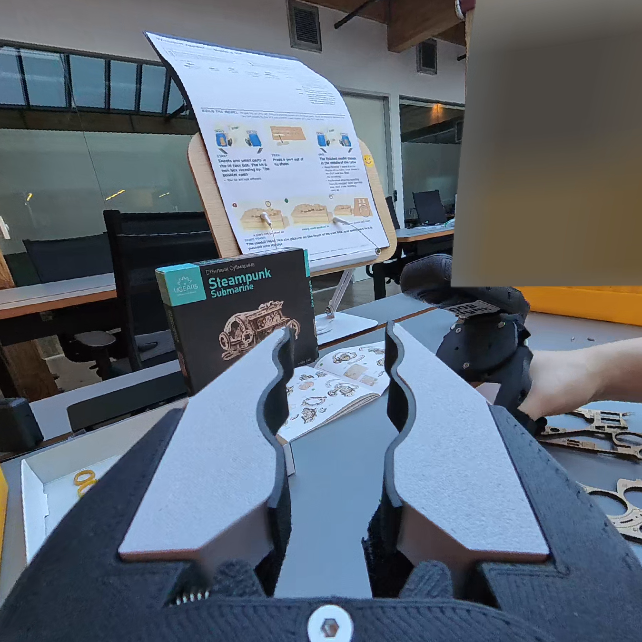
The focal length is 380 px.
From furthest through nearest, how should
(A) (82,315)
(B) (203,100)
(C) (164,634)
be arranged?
(A) (82,315), (B) (203,100), (C) (164,634)

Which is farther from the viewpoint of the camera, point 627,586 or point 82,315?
point 82,315

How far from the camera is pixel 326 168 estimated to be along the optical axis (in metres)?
0.686

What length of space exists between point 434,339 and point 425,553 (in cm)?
59.0

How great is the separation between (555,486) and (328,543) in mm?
225

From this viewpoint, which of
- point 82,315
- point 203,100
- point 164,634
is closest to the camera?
point 164,634

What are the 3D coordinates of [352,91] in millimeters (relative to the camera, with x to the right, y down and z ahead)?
(442, -2857, 5222)

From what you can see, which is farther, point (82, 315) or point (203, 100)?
point (82, 315)

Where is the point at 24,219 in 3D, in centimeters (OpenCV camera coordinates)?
(-256.4, -84.2, 364.5)

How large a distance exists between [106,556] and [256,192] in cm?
59.9

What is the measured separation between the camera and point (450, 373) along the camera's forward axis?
0.103m

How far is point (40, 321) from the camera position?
5.077 ft

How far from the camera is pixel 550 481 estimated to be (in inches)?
2.71

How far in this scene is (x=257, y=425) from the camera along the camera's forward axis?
8.7 cm

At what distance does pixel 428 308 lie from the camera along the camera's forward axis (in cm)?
81.4

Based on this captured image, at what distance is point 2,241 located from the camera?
352.1 cm

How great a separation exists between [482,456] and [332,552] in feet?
0.700

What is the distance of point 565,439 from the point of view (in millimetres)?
323

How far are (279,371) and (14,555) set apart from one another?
326 mm

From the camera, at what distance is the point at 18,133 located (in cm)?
360.6

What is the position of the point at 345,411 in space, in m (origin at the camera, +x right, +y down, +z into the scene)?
(0.030, 0.105, 0.424)

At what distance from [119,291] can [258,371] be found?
1292 millimetres
